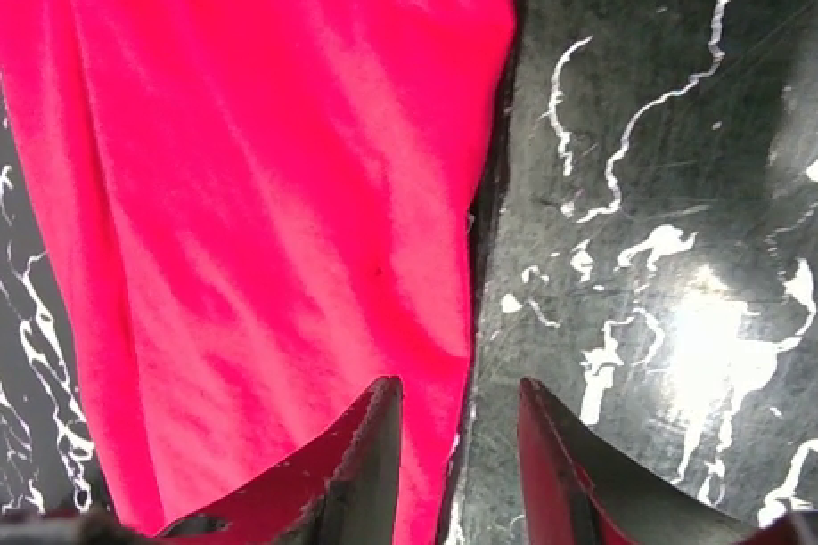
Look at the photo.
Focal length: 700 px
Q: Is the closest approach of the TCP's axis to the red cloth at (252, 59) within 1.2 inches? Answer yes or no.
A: no
